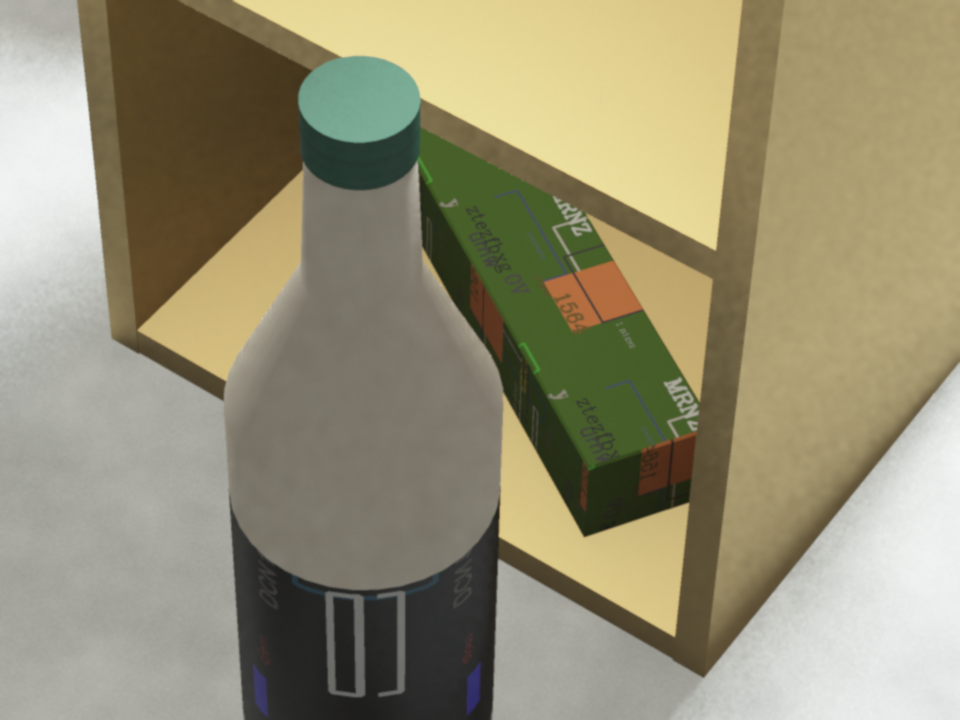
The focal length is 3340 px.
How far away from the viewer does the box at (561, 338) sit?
110.2 centimeters
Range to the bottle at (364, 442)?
87.3 centimeters
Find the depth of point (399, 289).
85.4 centimeters
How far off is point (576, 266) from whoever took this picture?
112.3 centimeters
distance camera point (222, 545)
110.6 centimeters
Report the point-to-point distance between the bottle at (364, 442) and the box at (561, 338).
23.8 centimeters
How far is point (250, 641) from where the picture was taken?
96.0 centimeters
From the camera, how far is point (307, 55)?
98.7 centimeters
